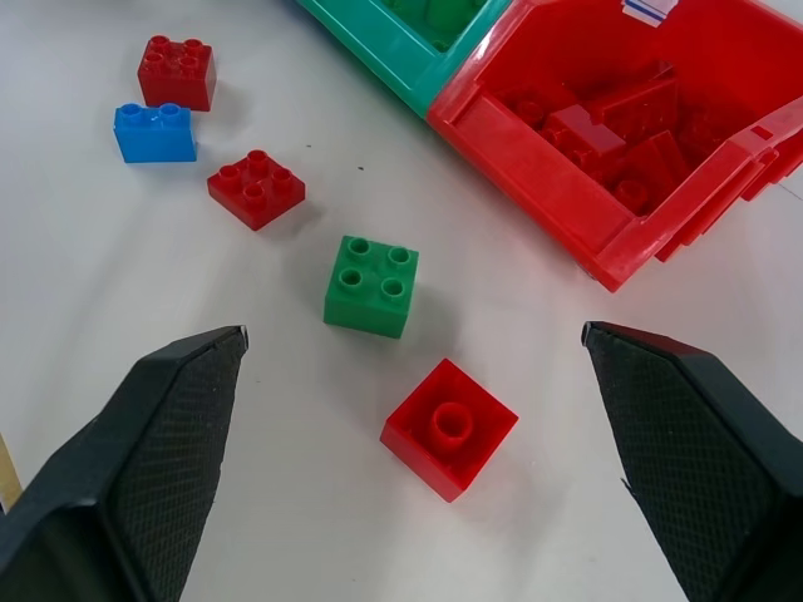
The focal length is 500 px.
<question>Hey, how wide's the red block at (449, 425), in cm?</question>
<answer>3.2 cm</answer>
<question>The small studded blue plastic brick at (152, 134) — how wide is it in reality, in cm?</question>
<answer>3.2 cm</answer>
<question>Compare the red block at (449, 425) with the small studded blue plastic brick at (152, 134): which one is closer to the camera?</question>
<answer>The red block</answer>
